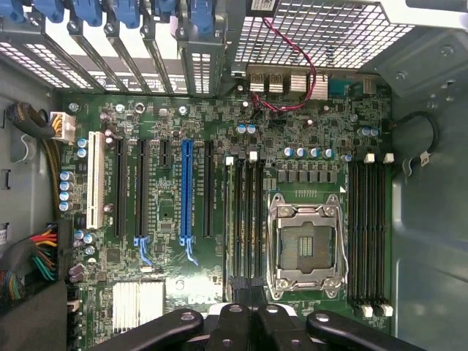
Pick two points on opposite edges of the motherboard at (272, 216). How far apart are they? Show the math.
Real size ≈ 30.9 cm
Edge pixels: (73, 222), (390, 213)
Size in pixels = √((390 − 73)² + (222 − 213)²) = 317 px
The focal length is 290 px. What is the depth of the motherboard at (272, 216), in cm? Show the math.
Depth = focal length × real size / size in pixels = 290 × 30.9 / 317 = 28.3 cm
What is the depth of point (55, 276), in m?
0.24
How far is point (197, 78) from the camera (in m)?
0.23
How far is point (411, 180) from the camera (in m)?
0.27
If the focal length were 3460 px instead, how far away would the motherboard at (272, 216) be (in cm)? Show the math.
Depth = focal length × real size / size in pixels = 3460 × 30.9 / 317 = 337.3 cm
